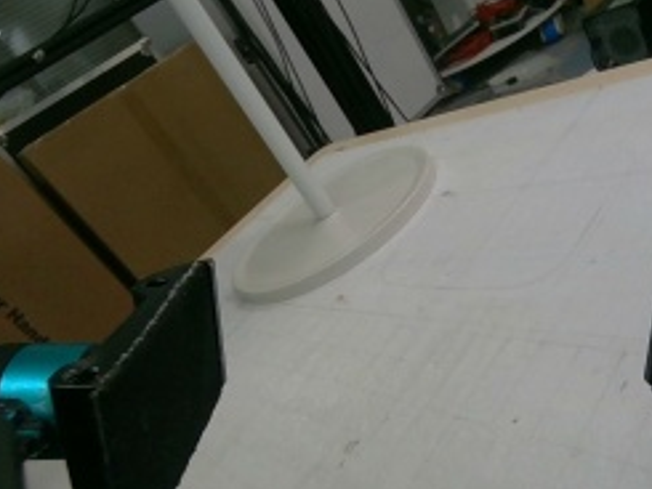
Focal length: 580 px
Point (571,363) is 0.0 cm above the tabletop.
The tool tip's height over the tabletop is 11.6 cm.
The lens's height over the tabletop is 17.3 cm.
